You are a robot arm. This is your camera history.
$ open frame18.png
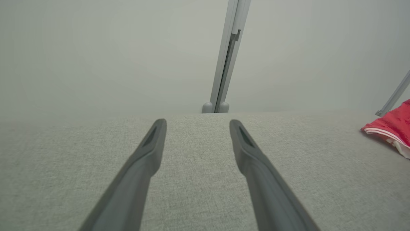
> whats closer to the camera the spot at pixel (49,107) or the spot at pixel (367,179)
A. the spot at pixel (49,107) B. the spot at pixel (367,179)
B
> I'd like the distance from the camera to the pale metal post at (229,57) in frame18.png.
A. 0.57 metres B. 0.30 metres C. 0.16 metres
A
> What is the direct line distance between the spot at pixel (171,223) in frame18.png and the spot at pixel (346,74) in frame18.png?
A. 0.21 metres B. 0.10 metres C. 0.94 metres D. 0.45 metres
C
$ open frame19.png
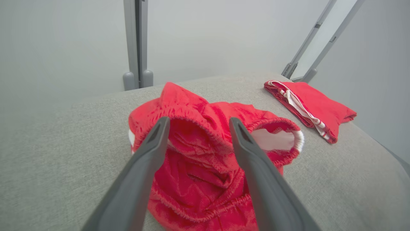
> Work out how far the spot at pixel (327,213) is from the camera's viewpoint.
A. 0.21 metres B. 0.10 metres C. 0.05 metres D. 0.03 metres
A
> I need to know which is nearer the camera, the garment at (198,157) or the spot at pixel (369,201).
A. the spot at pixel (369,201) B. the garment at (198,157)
B
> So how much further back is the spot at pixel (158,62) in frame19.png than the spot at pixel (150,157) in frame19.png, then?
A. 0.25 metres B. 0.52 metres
B
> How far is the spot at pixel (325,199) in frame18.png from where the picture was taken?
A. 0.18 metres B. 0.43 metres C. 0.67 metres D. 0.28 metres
A
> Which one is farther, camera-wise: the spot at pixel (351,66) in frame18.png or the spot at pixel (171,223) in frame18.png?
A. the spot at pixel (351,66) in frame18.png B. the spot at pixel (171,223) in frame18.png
A
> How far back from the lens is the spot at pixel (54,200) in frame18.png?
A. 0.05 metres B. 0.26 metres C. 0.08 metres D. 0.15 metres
D
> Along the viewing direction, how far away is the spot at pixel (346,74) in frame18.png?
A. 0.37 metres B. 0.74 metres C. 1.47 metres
B
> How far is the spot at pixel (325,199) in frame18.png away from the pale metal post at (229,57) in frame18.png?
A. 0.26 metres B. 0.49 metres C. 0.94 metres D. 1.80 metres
B
